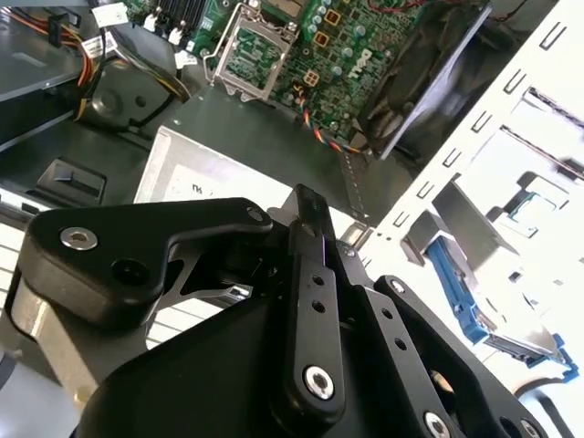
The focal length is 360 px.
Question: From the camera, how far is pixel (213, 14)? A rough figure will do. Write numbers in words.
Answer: Thirty centimetres.

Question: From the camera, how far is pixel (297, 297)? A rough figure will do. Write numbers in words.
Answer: Eight centimetres.

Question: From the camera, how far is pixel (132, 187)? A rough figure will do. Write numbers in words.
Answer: Thirty-two centimetres.

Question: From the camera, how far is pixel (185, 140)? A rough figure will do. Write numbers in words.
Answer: Twenty-one centimetres.

